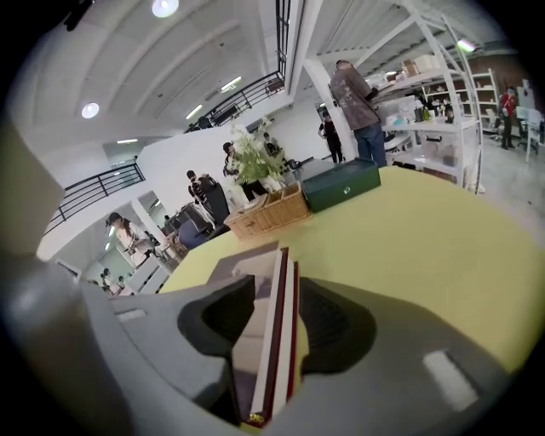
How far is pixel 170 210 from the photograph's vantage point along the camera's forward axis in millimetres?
3621

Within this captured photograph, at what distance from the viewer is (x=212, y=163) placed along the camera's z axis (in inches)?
123.22

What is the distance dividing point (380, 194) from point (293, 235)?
285 millimetres

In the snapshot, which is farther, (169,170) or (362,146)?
(169,170)

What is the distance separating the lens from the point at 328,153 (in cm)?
489.4

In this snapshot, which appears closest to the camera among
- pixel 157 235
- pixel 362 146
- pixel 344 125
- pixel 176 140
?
pixel 362 146

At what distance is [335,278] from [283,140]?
5.547 meters

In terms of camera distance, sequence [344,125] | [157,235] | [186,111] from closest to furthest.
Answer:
[344,125]
[157,235]
[186,111]

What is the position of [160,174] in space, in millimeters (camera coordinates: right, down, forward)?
(-3557, -1257, 3120)

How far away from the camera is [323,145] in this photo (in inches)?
186.98

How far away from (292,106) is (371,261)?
587.5 centimetres

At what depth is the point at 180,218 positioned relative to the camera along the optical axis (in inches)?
126.07

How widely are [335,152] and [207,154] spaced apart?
11.809ft

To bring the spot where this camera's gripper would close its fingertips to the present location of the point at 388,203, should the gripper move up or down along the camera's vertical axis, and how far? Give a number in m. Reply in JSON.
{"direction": "up", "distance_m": 0.083}

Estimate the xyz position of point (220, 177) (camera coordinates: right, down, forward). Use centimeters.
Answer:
(-150.6, -101.6, 330.1)

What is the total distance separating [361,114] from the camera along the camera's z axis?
38.85 inches

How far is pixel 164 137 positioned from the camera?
3.966 m

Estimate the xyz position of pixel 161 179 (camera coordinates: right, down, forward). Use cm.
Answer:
(-356.5, -110.9, 318.7)

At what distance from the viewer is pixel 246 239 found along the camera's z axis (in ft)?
1.606

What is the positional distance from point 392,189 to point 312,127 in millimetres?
5533

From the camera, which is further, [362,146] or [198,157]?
[198,157]

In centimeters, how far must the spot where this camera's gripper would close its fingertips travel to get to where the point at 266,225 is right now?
34.9

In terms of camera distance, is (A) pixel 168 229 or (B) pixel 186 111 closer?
(A) pixel 168 229

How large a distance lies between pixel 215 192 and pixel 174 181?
3.093 meters

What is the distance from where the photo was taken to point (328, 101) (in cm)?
188.9

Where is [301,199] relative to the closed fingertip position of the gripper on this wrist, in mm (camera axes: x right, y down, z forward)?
(88, -100, 289)

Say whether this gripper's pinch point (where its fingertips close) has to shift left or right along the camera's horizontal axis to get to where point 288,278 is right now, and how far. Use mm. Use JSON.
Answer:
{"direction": "right", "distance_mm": 31}
